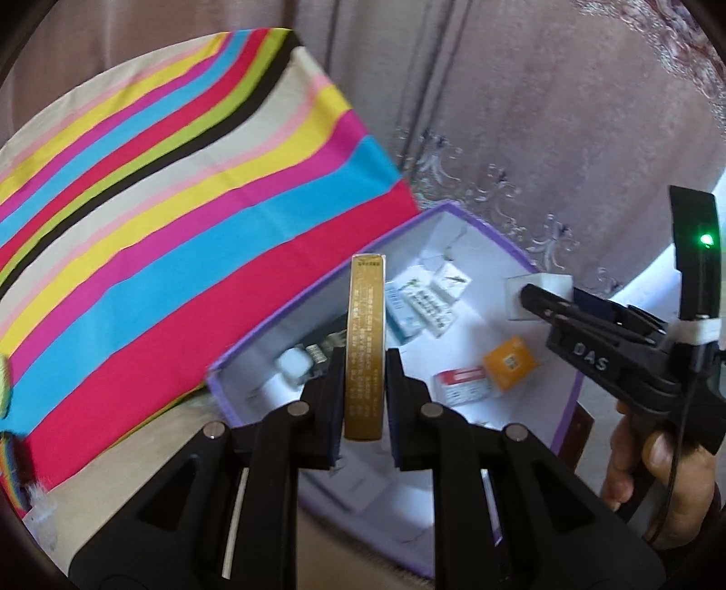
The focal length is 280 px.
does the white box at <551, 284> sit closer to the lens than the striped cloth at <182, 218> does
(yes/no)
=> Yes
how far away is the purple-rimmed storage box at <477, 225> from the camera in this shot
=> Approx. 0.295 meters
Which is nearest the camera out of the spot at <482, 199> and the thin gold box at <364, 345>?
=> The thin gold box at <364, 345>
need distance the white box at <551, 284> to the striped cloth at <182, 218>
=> Approx. 0.342 meters
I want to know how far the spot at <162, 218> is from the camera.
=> Approx. 0.235 meters
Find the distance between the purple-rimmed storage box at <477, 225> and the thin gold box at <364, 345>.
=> Approx. 0.248 meters
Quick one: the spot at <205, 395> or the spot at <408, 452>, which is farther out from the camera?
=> The spot at <205, 395>
